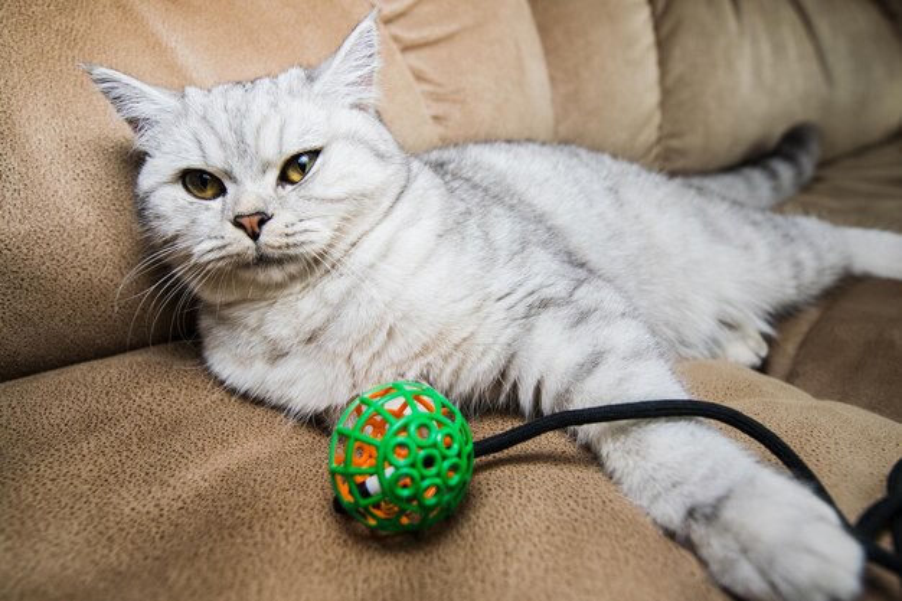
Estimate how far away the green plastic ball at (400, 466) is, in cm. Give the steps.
Endpoints: (400, 381), (400, 532)
Actual size: about 4.7 cm
Size in pixels = 532 - 381 = 151 px
Focal length: about 860 px
Depth = focal length * actual size / size in pixels = 860 * 4.7 / 151 = 26.8 cm
